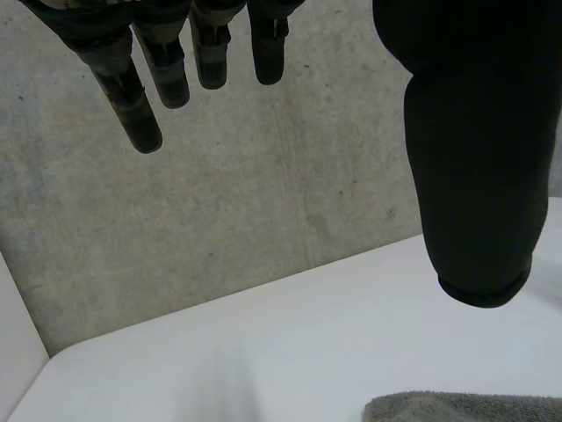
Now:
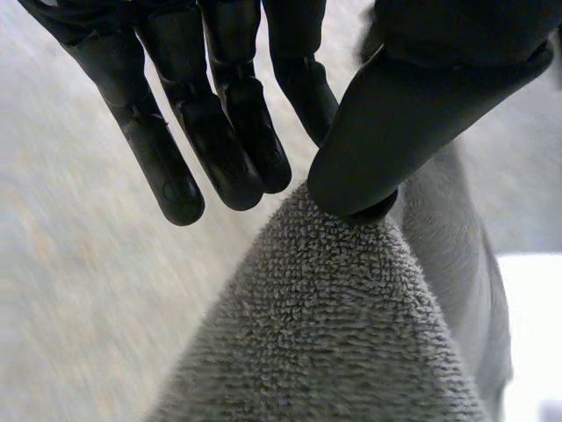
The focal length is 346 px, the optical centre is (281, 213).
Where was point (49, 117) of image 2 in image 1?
out of view
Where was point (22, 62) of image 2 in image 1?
out of view
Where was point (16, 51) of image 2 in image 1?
out of view
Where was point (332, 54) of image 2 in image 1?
out of view
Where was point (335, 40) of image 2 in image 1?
out of view
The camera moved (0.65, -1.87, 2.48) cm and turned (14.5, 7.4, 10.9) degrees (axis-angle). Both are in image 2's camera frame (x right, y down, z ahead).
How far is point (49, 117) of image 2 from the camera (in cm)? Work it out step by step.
In image 1: out of view, so can't triangulate
Depth ≈ 60.2 cm
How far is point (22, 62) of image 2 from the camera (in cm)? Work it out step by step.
In image 1: out of view, so can't triangulate
Depth ≈ 59.8 cm
